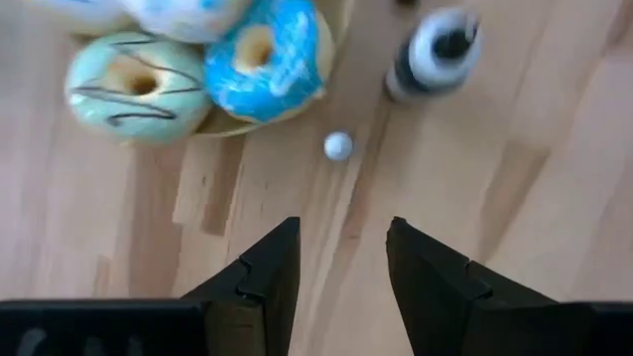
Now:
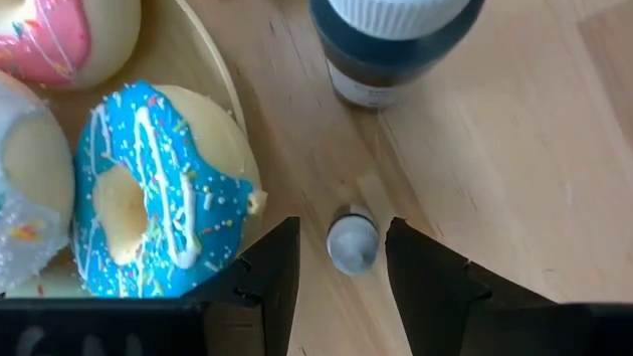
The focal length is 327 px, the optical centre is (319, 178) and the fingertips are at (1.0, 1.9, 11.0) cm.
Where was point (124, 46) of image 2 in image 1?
out of view
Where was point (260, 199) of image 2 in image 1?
[321, 93]
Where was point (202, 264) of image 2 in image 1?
[281, 102]
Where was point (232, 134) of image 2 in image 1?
[330, 55]
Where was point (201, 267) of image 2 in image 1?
[281, 102]
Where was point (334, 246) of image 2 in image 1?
[328, 143]
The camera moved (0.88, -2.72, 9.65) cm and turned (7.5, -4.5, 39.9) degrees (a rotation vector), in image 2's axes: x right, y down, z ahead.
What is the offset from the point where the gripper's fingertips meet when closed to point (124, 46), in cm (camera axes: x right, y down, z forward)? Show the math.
Match in image 1: out of view, so can't triangulate
Depth ~ 12.1 cm
Right of the camera = (x - centre x) * depth / focal length = (124 - 319) * 12.1 / 327 = -7.2 cm
Down from the camera = (y - centre y) * depth / focal length = (46 - 178) * 12.1 / 327 = -4.9 cm
Offset = (right, down, depth) - fingertips = (-7.2, -4.9, 12.1) - (1.0, 1.9, 11.0) = (-8.2, -6.8, 1.1) cm
Is that point where the fingertips would close? no
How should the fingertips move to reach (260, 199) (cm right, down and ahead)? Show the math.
Match in image 1: (321, 93)
Lens distortion: small
With the camera's turn undone = (321, 93) rotated by (-7.5, 4.5, -39.9) degrees = (305, 144)
Parallax in y = 144 - 199 = -55 px
Pixels from centre = 144 - 178 = -34 px
Depth = (focal length * move down - pixels from centre * move ahead) / parallax = (327 * (-2.72) - (-34) * 9.65) / (-55) = (-889.44 - (-328.1)) / (-55) = -561.34 / (-55) = 10.2 cm
Right of the camera = (x - centre x) * depth / focal length = (260 - 319) * 10.2 / 327 = -1.8 cm
Down from the camera = (y - centre y) * depth / focal length = (199 - 178) * 10.2 / 327 = 0.7 cm
Offset = (right, down, depth) - fingertips = (-1.8, 0.7, 10.2) - (1.0, 1.9, 11.0) = (-2.8, -1.2, -0.8) cm
Is that point where the fingertips would close? maybe
